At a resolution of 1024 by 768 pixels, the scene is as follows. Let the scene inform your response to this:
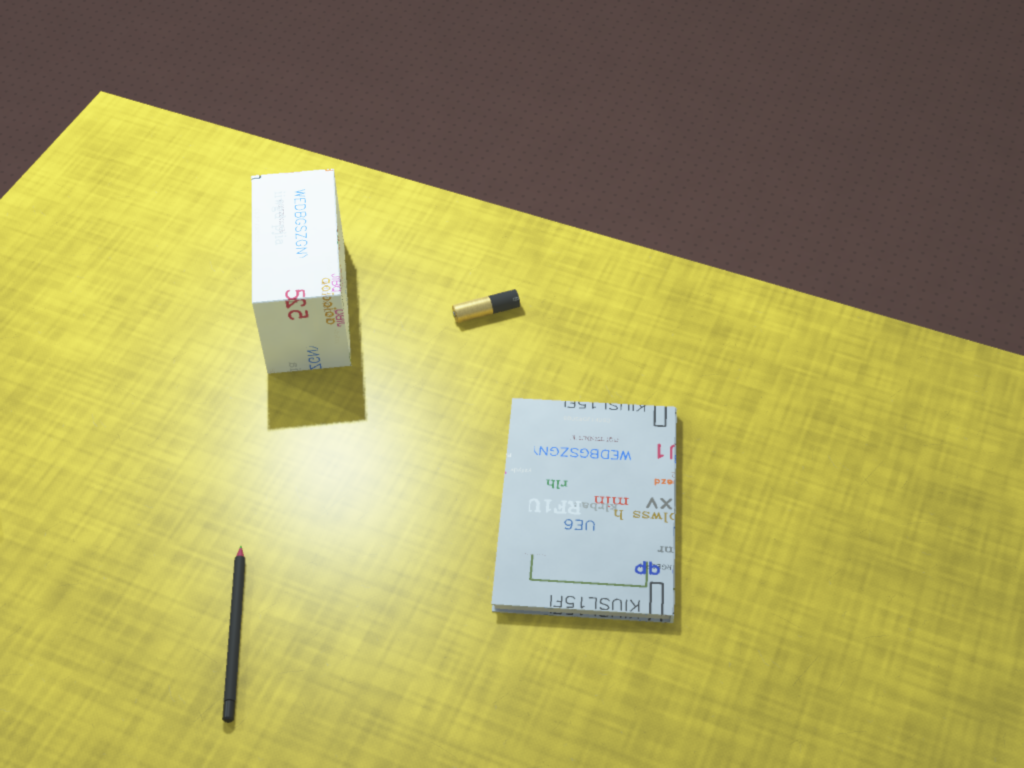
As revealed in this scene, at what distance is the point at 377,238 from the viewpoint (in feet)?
3.856

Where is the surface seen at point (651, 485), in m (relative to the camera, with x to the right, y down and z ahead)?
(0.095, 0.069, 1.007)

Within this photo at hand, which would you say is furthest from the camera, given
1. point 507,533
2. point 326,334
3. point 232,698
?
point 326,334

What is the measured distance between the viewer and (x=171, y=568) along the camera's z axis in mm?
981

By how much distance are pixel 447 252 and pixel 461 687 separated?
380 mm

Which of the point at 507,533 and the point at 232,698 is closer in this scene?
the point at 232,698

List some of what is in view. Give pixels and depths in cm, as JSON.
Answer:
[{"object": "battery", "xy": [486, 306], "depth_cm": 111.0}, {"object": "book", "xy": [588, 511], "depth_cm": 99.4}]

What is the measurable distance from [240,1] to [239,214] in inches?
60.44

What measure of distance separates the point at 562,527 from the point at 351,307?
261 mm

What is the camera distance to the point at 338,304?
3.407ft

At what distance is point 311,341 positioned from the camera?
1.065 m

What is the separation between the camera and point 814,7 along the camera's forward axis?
257.6 cm

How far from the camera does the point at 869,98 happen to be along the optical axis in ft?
7.936

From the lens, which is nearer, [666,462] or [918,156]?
[666,462]

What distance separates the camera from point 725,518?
3.281ft

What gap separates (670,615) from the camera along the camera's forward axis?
3.092ft

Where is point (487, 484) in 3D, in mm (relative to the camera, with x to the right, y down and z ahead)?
(-17, 69, 1021)

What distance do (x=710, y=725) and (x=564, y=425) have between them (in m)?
0.241
